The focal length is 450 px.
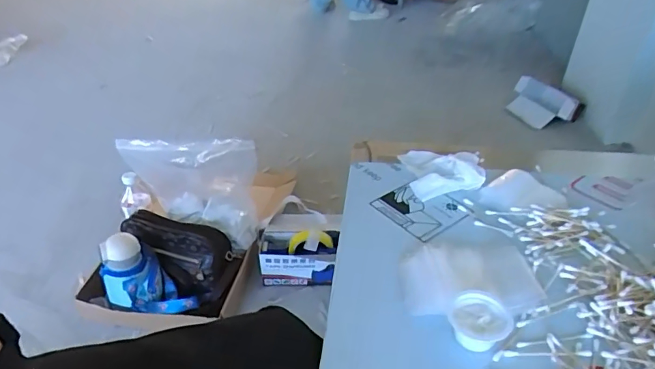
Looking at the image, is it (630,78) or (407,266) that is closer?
(407,266)

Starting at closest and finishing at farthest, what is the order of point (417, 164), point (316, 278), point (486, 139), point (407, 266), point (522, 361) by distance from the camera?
point (522, 361), point (407, 266), point (417, 164), point (316, 278), point (486, 139)

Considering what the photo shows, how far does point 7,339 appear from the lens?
0.263 m

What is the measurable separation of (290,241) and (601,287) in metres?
0.681

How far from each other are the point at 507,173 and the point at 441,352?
285mm

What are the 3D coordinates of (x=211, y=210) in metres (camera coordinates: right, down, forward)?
(-0.265, 0.060, 1.032)

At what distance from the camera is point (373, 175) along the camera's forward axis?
61.7 centimetres

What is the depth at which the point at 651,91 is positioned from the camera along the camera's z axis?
1424 mm

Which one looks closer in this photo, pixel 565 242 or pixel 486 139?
pixel 565 242

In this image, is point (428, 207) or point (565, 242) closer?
point (565, 242)

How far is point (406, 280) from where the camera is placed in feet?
1.478

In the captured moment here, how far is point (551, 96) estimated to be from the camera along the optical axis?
1.540 metres

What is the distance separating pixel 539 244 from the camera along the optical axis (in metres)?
0.491

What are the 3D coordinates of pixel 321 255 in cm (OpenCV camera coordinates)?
(-1.3, 15.8, 100.4)

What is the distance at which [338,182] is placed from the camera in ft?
4.446

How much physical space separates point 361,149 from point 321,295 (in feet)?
1.584

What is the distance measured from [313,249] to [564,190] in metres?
0.541

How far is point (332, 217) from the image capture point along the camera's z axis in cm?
113.9

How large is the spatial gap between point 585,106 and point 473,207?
50.73 inches

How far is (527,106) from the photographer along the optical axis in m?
1.643

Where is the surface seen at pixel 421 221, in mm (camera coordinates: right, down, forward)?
(112, 44, 542)

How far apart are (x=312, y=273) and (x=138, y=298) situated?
0.368 m

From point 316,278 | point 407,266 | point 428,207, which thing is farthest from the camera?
point 316,278
